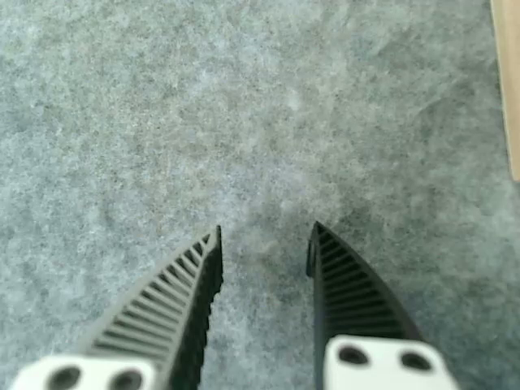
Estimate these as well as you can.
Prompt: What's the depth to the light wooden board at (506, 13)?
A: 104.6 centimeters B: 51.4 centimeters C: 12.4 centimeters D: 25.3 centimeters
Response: C

